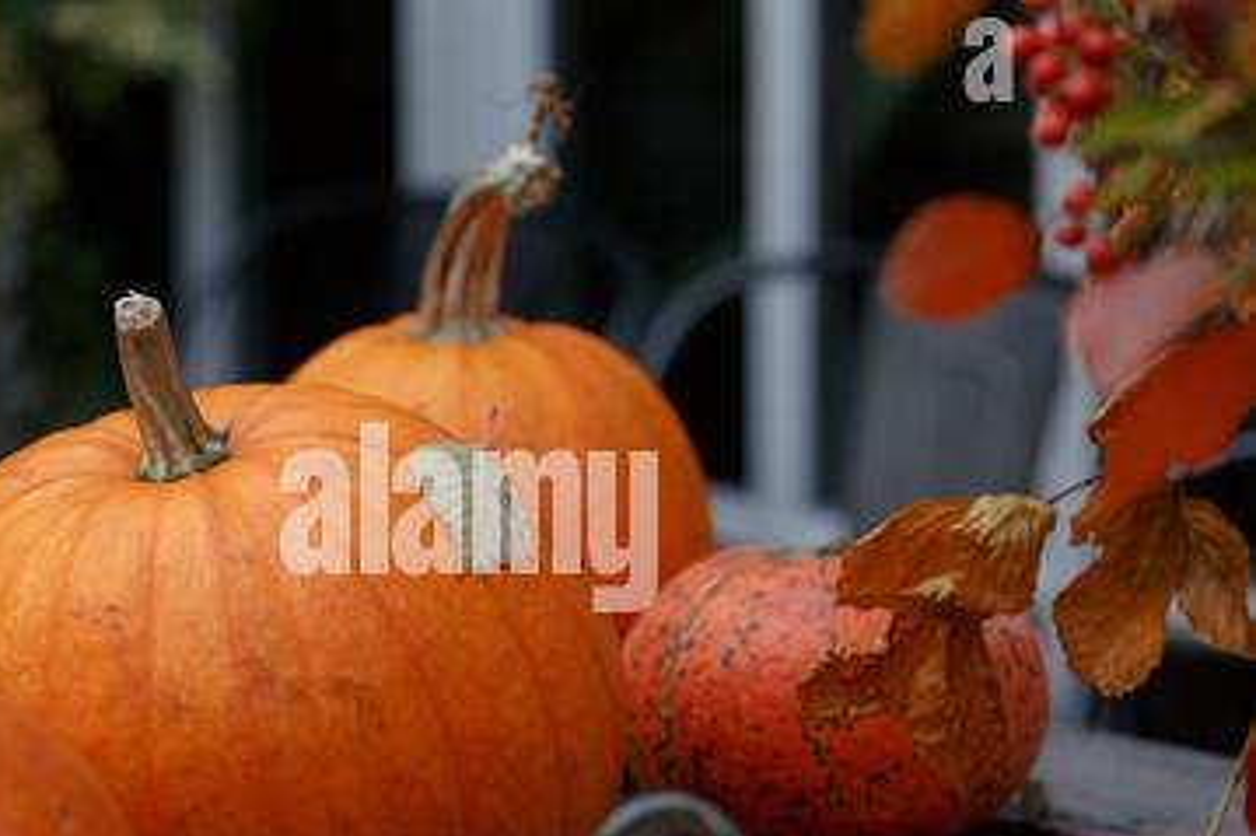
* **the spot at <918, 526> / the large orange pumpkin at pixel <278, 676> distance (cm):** 28
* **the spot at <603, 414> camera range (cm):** 204
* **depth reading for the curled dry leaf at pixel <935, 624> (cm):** 151
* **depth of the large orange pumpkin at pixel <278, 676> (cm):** 163
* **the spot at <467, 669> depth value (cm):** 166
